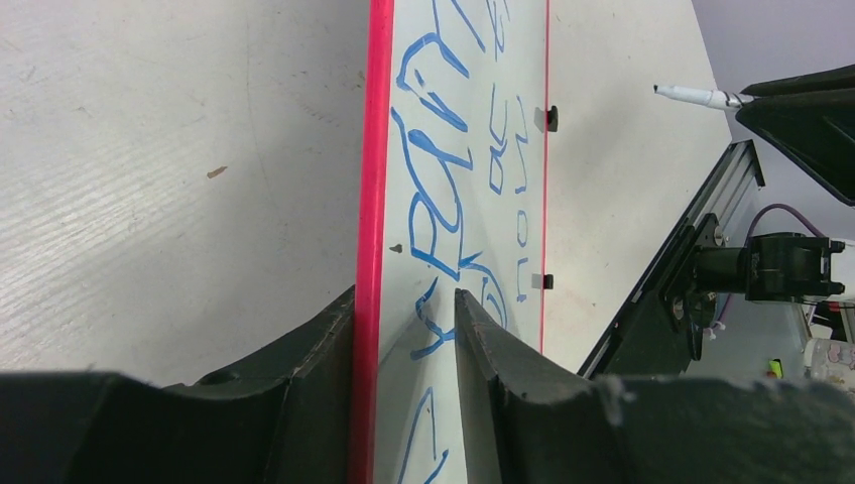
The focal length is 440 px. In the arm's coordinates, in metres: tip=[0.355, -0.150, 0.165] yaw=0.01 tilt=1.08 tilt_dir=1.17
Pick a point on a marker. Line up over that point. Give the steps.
Marker: pixel (720, 100)
Spot straight below the gripper: (410, 296)
Gap right in the picture ≈ 0.194 m
Gap up in the picture ≈ 0.107 m
Picture right, in the arm's axes = (cos(yaw), sin(yaw)) = (cos(0.01), sin(0.01)) = (1.000, 0.010)
Picture up, in the arm's axes = (-sin(yaw), cos(yaw)) = (-0.010, 1.000)
Move = gap right × picture right + gap up × picture up = 0.194 × (1.000, 0.010) + 0.107 × (-0.010, 1.000) = (0.193, 0.109) m
New position = tip + move = (0.355, -0.150) + (0.193, 0.109) = (0.548, -0.041) m
Length of the move = √(0.193² + 0.109²) = 0.222 m
Lined up before the move (within 0.02 m)? 0.222 ≥ 0.02, so no
